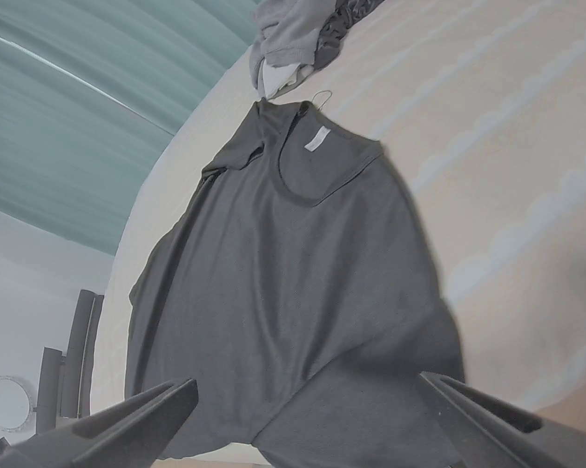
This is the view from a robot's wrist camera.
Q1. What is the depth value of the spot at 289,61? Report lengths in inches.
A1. Around 13 in.

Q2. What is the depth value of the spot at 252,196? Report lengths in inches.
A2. Around 12 in.

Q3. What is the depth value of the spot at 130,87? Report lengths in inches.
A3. Around 50 in.

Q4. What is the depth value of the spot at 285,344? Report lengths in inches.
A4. Around 7 in.

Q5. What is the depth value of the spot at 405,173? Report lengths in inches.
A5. Around 7 in.

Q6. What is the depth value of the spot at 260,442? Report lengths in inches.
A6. Around 6 in.

